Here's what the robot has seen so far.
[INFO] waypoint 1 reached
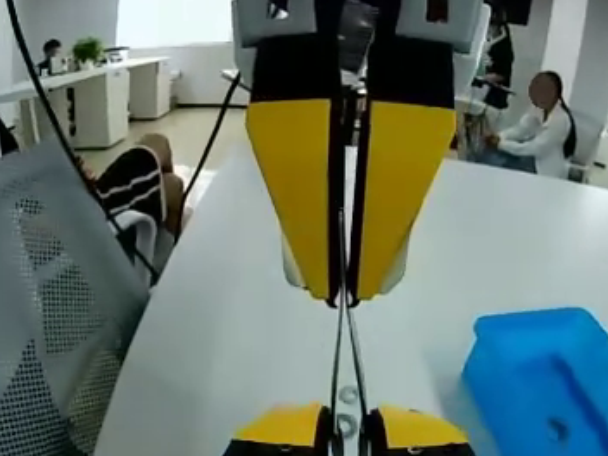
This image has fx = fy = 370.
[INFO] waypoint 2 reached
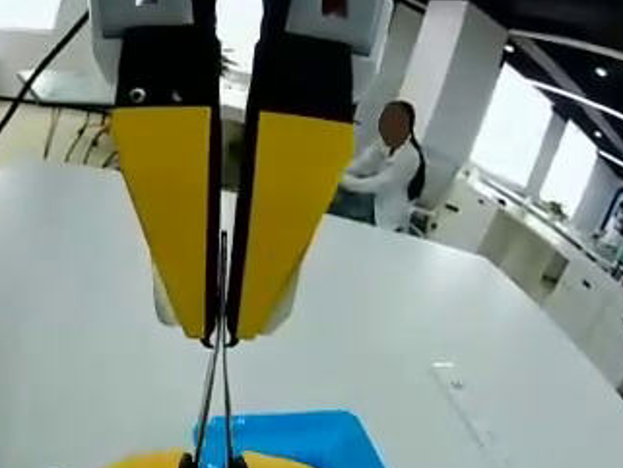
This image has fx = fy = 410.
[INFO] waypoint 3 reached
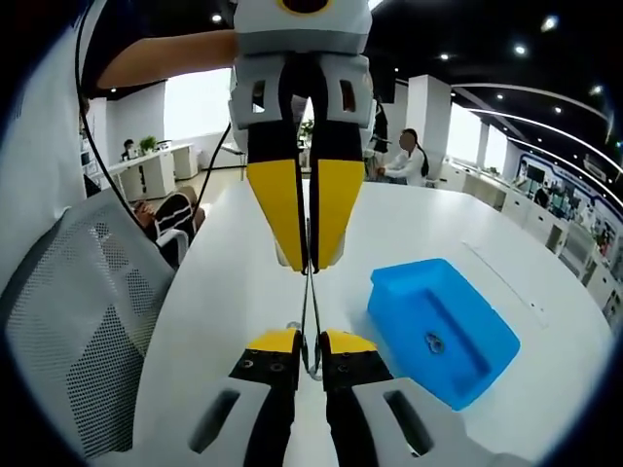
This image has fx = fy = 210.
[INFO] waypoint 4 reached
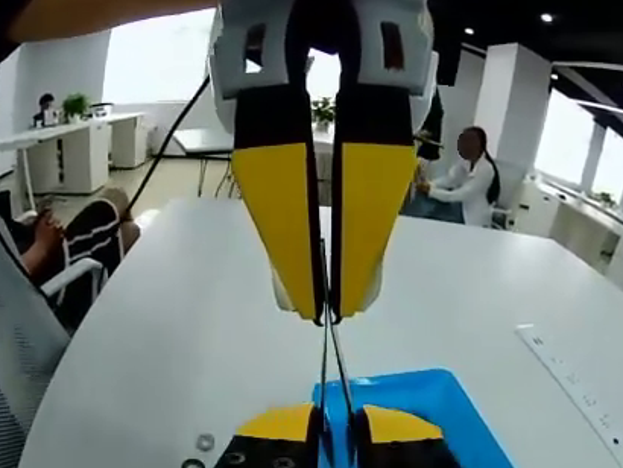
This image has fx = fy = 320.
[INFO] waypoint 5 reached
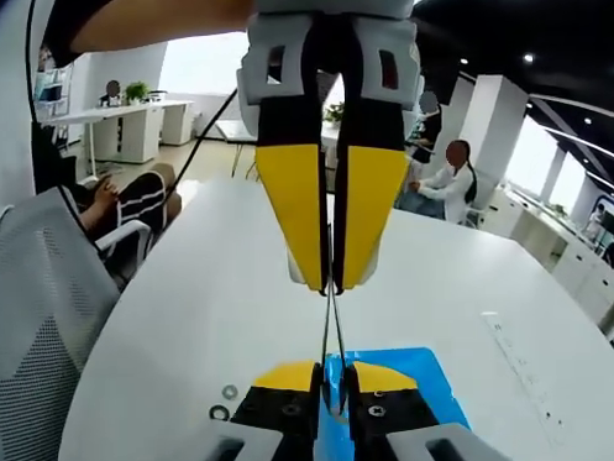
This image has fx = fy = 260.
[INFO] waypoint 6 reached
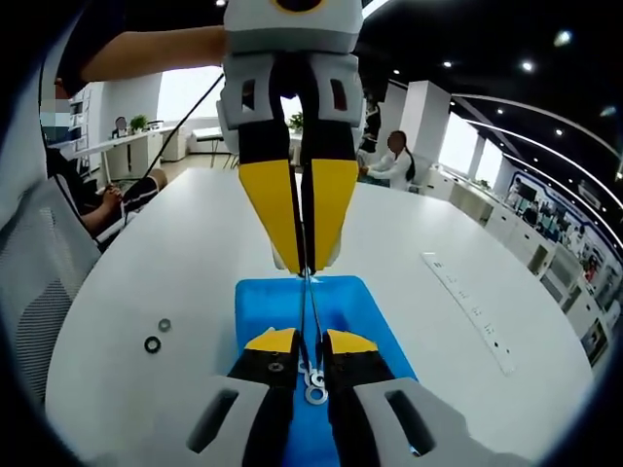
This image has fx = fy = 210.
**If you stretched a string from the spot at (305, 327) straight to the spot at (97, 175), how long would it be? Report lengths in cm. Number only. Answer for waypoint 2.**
44.4

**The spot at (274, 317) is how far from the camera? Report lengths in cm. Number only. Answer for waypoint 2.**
8.2

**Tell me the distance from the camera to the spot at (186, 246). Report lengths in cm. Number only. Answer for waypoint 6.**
26.7

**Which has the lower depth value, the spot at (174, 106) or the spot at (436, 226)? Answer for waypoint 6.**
spot at (436, 226)

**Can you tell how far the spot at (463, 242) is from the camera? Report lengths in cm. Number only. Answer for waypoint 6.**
48.1

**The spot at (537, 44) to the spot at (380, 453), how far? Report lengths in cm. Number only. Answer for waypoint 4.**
481.9

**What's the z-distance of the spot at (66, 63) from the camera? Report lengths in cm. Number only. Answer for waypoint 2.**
337.2

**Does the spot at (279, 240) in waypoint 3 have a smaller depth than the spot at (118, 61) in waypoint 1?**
Yes

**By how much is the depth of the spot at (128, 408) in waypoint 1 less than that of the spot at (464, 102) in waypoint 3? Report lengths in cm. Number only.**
308.1

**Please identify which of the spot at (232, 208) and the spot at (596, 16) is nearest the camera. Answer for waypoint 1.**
spot at (232, 208)

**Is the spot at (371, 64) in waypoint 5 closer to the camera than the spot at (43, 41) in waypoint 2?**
Yes

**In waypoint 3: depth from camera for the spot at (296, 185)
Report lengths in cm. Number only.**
8.1

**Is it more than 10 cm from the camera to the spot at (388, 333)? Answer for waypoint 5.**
Yes

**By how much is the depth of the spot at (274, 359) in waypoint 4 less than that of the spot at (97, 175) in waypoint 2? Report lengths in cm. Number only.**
32.4

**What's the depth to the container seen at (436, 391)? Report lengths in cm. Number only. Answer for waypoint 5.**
20.3

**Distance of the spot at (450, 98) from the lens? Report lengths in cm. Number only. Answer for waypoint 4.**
406.0

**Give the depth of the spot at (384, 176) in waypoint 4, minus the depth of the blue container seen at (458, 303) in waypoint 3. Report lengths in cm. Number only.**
-12.1

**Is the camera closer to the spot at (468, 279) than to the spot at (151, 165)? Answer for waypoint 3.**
Yes

